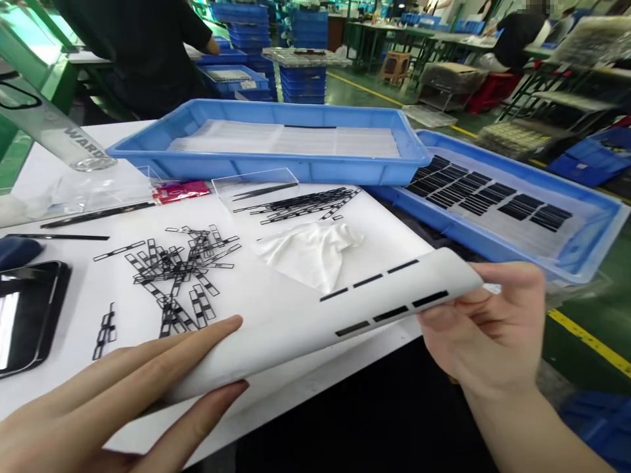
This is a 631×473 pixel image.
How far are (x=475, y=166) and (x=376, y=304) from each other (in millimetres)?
717

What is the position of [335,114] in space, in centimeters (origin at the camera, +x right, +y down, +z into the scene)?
(5.5, -43.8, 56.4)

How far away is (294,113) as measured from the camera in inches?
22.54

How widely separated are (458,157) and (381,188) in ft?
1.147

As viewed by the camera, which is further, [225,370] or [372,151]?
[372,151]

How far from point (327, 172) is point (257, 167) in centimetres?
12.8

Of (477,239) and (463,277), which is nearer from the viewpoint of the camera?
(463,277)

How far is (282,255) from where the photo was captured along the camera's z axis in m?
0.303

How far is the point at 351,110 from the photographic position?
21.82 inches

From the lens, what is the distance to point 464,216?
1.517 ft

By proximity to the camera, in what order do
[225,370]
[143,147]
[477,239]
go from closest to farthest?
[225,370] < [477,239] < [143,147]

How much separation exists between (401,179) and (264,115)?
1.543 ft

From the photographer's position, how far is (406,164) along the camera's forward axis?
1.154 feet

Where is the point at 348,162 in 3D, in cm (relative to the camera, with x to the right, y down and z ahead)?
(5.7, -17.0, 35.7)

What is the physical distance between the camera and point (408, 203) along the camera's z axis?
1.450 ft

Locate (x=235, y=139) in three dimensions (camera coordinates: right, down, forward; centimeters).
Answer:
(-19.1, -31.2, 52.8)

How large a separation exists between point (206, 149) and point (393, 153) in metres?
0.424

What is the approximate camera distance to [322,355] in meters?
0.219

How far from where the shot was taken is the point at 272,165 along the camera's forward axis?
0.386 meters

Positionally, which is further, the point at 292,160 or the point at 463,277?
the point at 292,160

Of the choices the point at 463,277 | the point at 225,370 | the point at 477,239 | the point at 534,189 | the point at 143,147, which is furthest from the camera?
the point at 534,189

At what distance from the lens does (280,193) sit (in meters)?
0.402

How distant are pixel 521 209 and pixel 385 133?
0.438 metres
